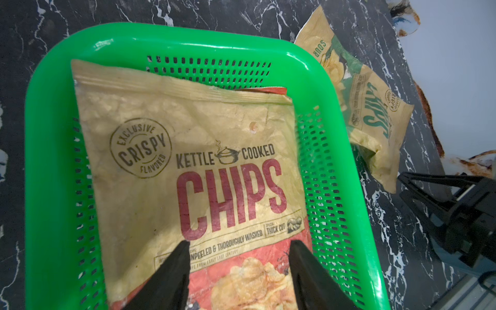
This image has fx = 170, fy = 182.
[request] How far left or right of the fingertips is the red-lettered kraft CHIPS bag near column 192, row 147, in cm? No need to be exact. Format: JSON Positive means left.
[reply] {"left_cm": 5}
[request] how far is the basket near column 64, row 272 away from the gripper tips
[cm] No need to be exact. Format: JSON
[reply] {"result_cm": 11}
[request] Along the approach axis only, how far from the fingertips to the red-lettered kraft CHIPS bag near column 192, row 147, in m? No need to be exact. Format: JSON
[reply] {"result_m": 0.08}
